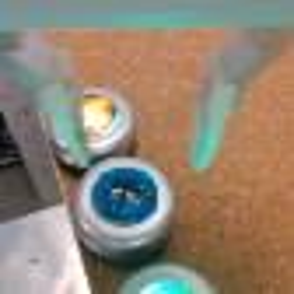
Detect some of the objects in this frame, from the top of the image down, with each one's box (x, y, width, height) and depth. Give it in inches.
metal bracket: [0, 70, 63, 133]; 46.5 in
round silver push light: [49, 88, 87, 80]; 11.0 in
round silver push light: [74, 158, 101, 104]; 9.2 in

